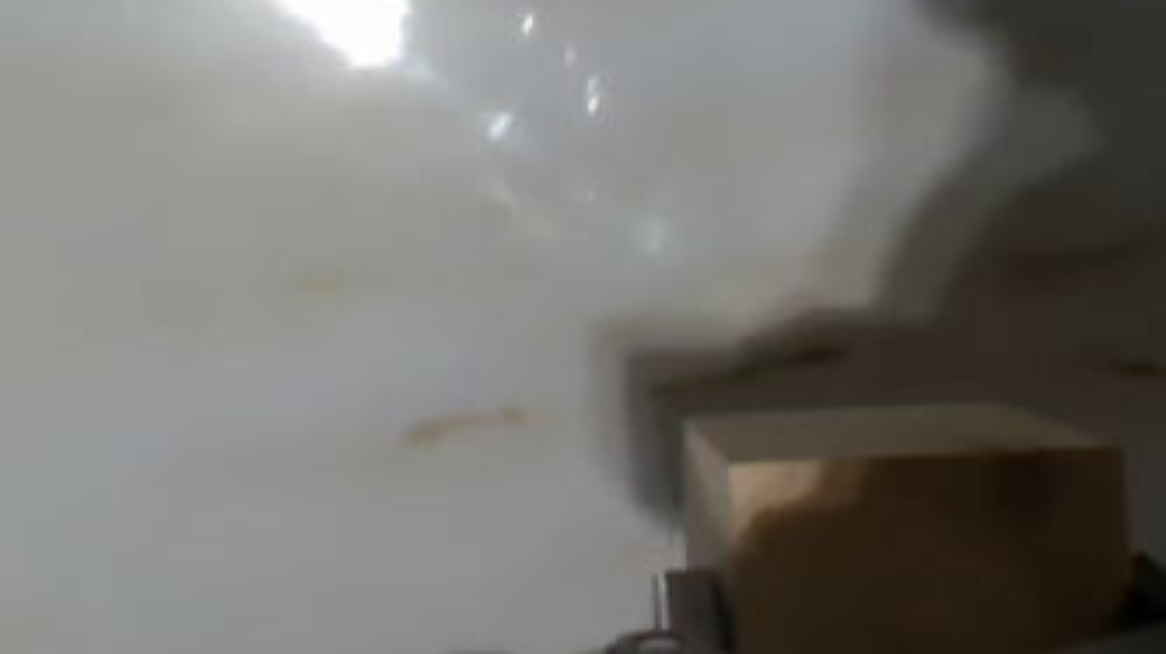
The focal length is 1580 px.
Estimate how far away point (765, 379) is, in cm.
28.6
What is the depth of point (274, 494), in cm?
28.9
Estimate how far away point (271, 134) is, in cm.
27.8
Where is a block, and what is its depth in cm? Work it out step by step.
Position in the image: (908, 533)
Edges: (721, 569), (1130, 555)
Span in the image = √((1130 − 721)² + (569 − 555)²) = 409 px
True span ≈ 4.4 cm
Depth = focal length × true span ÷ span in the image = 1580 × 4.4 ÷ 409 = 17.0 cm
